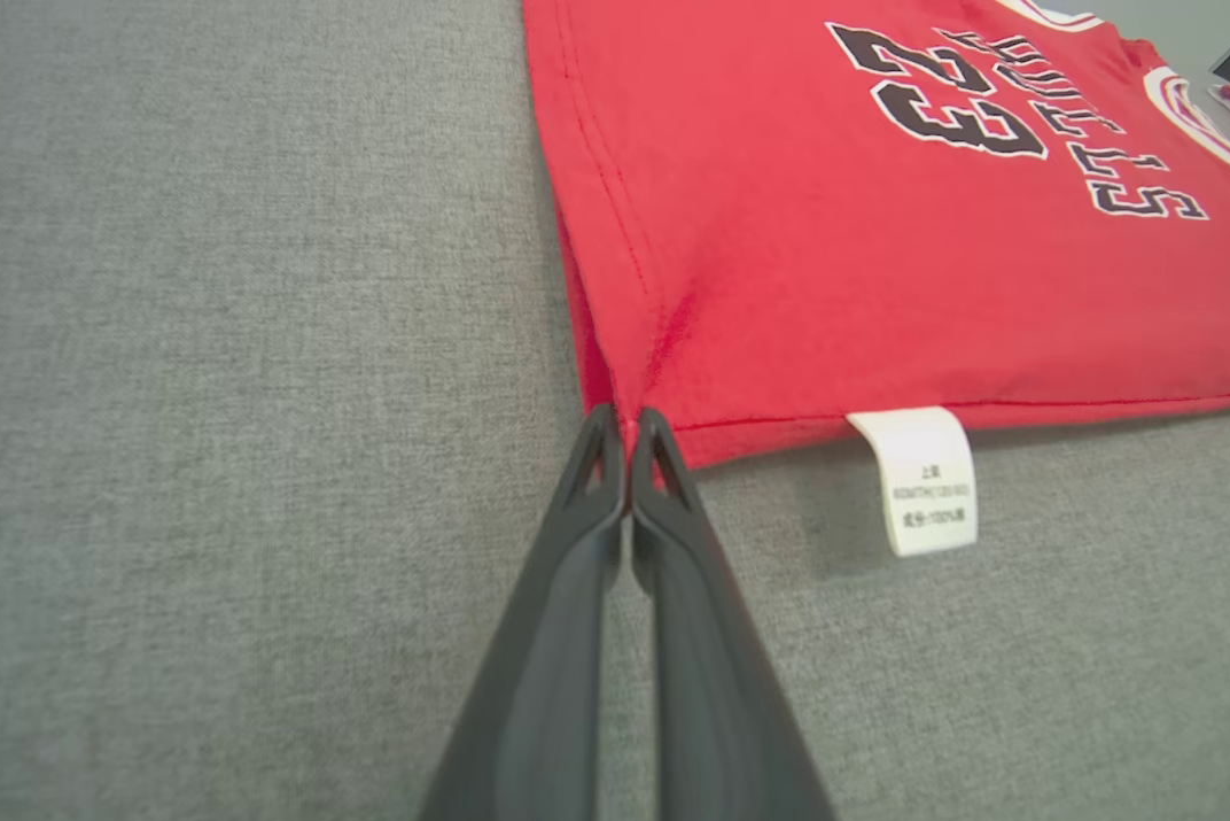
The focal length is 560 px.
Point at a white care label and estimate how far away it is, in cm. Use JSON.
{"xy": [917, 434], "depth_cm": 11.6}
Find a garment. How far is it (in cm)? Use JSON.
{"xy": [912, 208], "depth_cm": 18.8}
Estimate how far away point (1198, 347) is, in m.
0.179
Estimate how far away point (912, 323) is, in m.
0.161
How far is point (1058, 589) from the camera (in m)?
0.138
